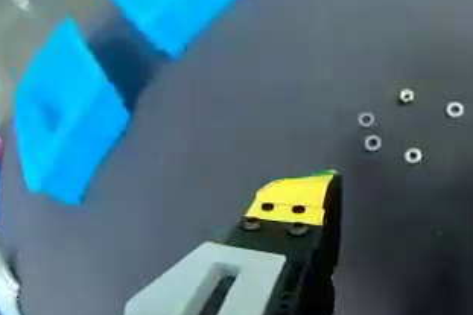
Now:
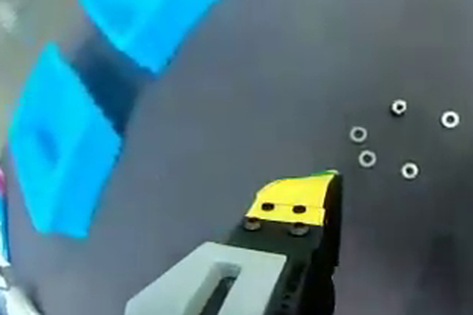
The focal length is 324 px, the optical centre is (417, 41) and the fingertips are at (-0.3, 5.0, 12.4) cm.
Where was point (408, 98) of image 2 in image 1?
[416, 88]
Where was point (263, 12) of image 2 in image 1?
[283, 9]
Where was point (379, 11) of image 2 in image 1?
[393, 13]
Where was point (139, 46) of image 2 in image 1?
[158, 28]
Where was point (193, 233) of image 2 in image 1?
[194, 213]
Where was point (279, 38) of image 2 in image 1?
[296, 33]
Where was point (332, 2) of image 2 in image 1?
[349, 3]
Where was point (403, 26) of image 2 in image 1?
[415, 27]
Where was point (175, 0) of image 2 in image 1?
out of view
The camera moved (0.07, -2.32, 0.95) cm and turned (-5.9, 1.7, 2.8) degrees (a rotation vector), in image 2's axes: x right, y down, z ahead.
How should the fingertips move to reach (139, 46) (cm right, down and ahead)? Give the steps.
In image 1: (158, 28)
Lens distortion: significant, but it mostly cancels in the depth
Without the rotation = (158, 28) rotated by (5.9, -1.7, -2.8) degrees = (139, 7)
Disparity in y = 7 - 46 = -39 px
Pixels from centre = 7 - 41 = -34 px
Depth = (focal length * move down - pixels from centre * move ahead) / disparity = (324 * (-2.32) - (-34) * 0.95) / (-39) = (-751.68 - (-32.3)) / (-39) = -719.38 / (-39) = 18.4 cm
Right of the camera ~ -21.9 cm
Down from the camera ~ 0.4 cm
Offset = (right, down, depth) - fingertips = (-21.9, 0.4, 18.4) - (-0.3, 5.0, 12.4) = (-21.6, -4.6, 6.0) cm
If I closed now, would that point be between the fingertips? no
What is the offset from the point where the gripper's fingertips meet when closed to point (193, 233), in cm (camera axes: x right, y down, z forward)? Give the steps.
In image 1: (194, 213)
Lens distortion: too large to triangulate
Depth ~ 13.8 cm
Right of the camera ~ -13.9 cm
Down from the camera ~ 11.9 cm
Offset = (right, down, depth) - fingertips = (-13.9, 11.9, 13.8) - (-0.3, 5.0, 12.4) = (-13.6, 6.9, 1.4) cm
If I closed now, would that point be between the fingertips? no
